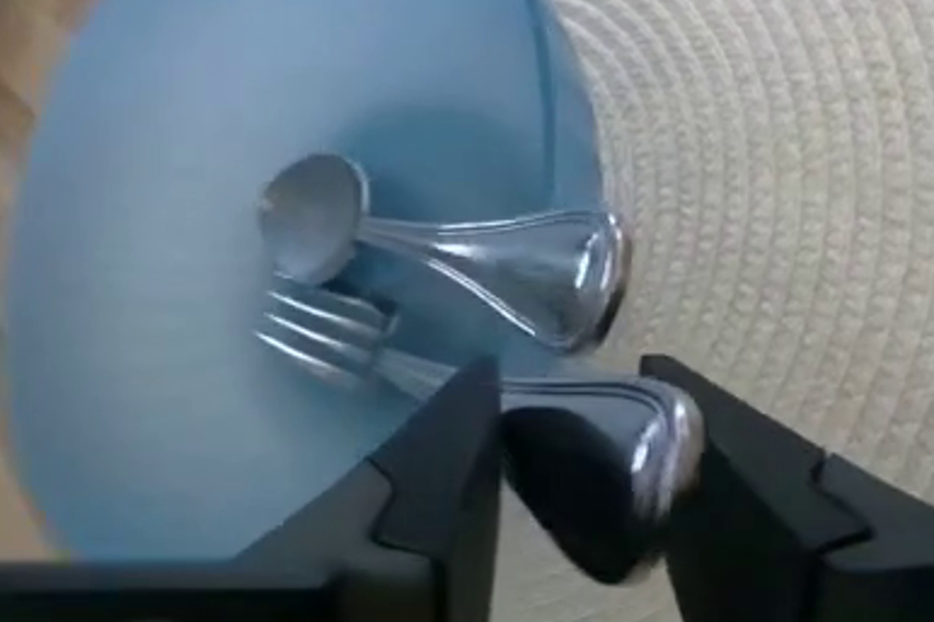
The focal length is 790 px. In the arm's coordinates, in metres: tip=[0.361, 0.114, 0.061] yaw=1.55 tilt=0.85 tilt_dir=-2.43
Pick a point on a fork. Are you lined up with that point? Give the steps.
Fork: pixel (603, 434)
Spot straight below the gripper: (587, 398)
Error right in the picture ≈ 0.013 m
Error up in the picture ≈ -0.006 m
Picture right, in the arm's axes = (cos(yaw), sin(yaw)) = (cos(1.55), sin(1.55)) = (0.021, 1.000)
Picture up, in the arm's axes = (-sin(yaw), cos(yaw)) = (-1.000, 0.021)
Move = error right · picture right + error up · picture up = 0.013 · (0.021, 1.000) + (-0.006) · (-1.000, 0.021) = (0.006, 0.013) m
Goal = tip + move = (0.361, 0.114) + (0.006, 0.013) = (0.367, 0.127) m
Distance to move = √(0.006² + 0.013²) = 0.014 m
Lined up (within 0.02 m)? 0.014 < 0.02, so yes
